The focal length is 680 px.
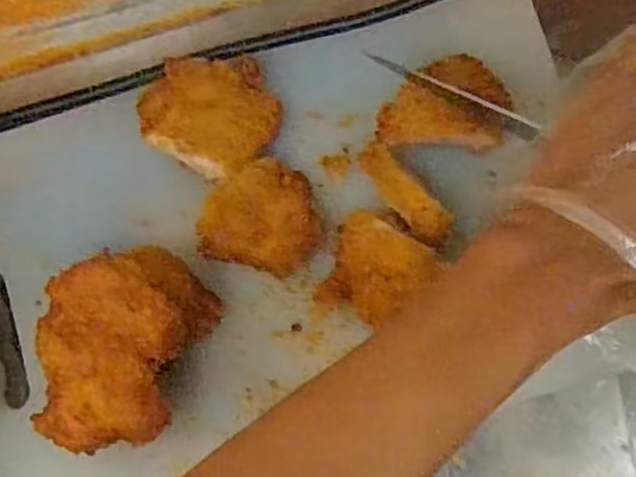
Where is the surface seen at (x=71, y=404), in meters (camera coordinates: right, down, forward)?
(-0.119, 0.080, 0.328)

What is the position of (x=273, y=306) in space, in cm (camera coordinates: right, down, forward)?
(-2.4, 3.7, 36.7)

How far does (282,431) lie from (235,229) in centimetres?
15.3

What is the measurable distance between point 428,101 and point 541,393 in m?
0.164

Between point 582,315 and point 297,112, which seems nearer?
point 582,315

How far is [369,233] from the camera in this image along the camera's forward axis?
1.115 feet

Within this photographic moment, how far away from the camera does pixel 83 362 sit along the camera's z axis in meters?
0.327

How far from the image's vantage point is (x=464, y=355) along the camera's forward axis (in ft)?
0.752

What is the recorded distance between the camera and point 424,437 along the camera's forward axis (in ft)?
0.719

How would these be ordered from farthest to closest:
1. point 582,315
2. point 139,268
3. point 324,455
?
point 139,268
point 582,315
point 324,455

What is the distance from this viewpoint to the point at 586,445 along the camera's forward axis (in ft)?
1.129

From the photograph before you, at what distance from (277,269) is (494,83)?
0.481ft

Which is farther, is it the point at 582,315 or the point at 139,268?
the point at 139,268

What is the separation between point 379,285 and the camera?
13.13 inches

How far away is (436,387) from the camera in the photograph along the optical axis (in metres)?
0.223

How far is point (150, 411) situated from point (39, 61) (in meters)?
0.225

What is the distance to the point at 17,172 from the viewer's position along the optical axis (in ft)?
1.289

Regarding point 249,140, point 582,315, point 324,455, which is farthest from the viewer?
point 249,140

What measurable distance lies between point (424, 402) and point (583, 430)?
0.169 metres

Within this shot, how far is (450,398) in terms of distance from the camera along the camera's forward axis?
22.5cm

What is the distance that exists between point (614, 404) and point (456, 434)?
16.2 cm

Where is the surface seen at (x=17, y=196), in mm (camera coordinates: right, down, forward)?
(-171, -24, 394)
